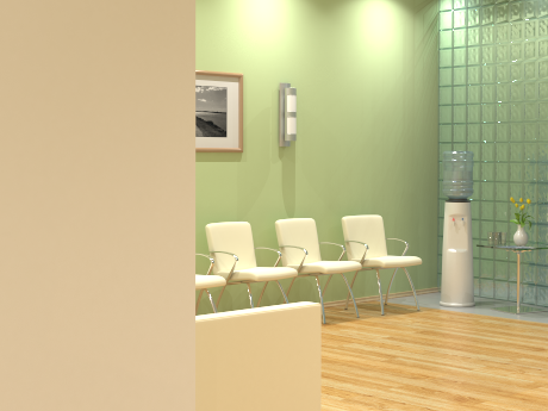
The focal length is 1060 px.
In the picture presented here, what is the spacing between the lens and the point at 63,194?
3.71 m

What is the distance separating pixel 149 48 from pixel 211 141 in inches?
210

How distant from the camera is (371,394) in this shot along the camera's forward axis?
6.43 meters

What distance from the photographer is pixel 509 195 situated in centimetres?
1039

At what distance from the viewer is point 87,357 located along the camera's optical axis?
3.80m

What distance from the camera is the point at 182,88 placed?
401 centimetres

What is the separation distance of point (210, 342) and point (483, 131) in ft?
21.6

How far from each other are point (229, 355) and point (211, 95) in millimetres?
4755

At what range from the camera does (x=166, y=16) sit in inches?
156

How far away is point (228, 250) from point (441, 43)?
3601mm

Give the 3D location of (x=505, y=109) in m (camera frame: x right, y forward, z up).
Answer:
(2.32, 10.40, 0.97)

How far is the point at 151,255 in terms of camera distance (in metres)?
3.95

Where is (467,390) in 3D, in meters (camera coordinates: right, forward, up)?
(1.20, 6.49, -1.15)

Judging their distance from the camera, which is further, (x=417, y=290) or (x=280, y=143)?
(x=417, y=290)

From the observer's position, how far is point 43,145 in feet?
12.0

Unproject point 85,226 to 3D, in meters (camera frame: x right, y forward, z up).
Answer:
(-0.65, 3.77, -0.07)

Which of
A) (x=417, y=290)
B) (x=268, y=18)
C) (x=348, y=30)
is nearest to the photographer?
(x=268, y=18)

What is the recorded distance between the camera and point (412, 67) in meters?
10.9

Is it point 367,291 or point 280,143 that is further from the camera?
point 367,291

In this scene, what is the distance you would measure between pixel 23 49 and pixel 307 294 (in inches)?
263

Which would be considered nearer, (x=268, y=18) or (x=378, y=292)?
(x=268, y=18)

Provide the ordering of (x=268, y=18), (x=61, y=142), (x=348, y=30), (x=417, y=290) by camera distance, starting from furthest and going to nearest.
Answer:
(x=417, y=290) → (x=348, y=30) → (x=268, y=18) → (x=61, y=142)

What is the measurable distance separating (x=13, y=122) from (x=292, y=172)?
6.34 meters
